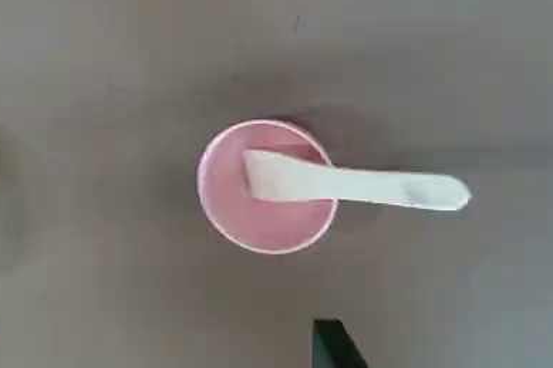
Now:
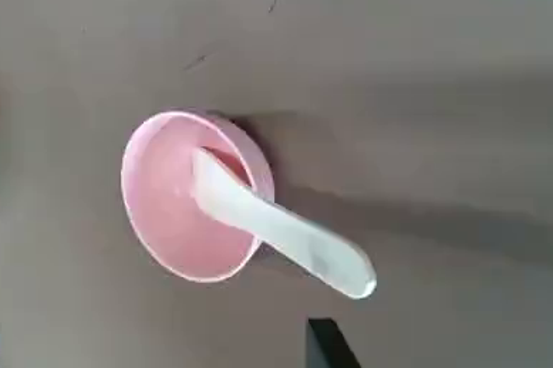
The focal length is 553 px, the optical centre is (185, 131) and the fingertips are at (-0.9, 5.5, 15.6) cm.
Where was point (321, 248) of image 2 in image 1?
[415, 186]
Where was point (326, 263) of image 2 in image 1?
[421, 196]
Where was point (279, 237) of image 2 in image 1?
[368, 191]
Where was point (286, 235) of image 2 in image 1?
[376, 187]
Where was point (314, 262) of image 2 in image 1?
[410, 197]
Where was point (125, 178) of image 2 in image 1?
[203, 186]
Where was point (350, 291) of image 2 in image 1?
[448, 207]
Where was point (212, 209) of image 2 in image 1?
[282, 193]
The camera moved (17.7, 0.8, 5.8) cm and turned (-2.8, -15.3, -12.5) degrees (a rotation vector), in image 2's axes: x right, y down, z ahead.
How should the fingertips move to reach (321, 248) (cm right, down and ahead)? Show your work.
In image 1: (415, 186)
Lens distortion: small
With the camera's turn undone = (415, 186) rotated by (2.8, 15.3, 12.5) degrees = (593, 239)
Shift in x = 593 - 321 = 272 px
Pixels from centre = 593 - 185 = 408 px
Depth = (focal length * move right - pixels from centre * move ahead) / shift = (553 * 17.7 - 408 * 5.8) / 272 = (9788.1 - 2366.4) / 272 = 7421.7 / 272 = 27.3 cm
Right of the camera = (x - centre x) * depth / focal length = (321 - 185) * 27.3 / 553 = 6.7 cm
Down from the camera = (y - centre y) * depth / focal length = (248 - 131) * 27.3 / 553 = 5.8 cm
Offset = (right, down, depth) - fingertips = (6.7, 5.8, 27.3) - (-0.9, 5.5, 15.6) = (7.6, 0.3, 11.7) cm
Would closing now pinch that exact spot? no
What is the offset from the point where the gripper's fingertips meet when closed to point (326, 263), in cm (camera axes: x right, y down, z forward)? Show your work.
In image 1: (421, 196)
Lens distortion: small
With the camera's turn undone = (421, 196) rotated by (2.8, 15.3, 12.5) degrees = (598, 252)
Shift in x = 598 - 326 = 272 px
Pixels from centre = 598 - 185 = 413 px
Depth = (focal length * move right - pixels from centre * move ahead) / shift = (553 * 17.7 - 413 * 5.8) / 272 = (9788.1 - 2395.4) / 272 = 7392.7 / 272 = 27.2 cm
Right of the camera = (x - centre x) * depth / focal length = (326 - 185) * 27.2 / 553 = 6.9 cm
Down from the camera = (y - centre y) * depth / focal length = (263 - 131) * 27.2 / 553 = 6.5 cm
Offset = (right, down, depth) - fingertips = (6.9, 6.5, 27.2) - (-0.9, 5.5, 15.6) = (7.8, 1.0, 11.6) cm
Would closing now pinch that exact spot? no
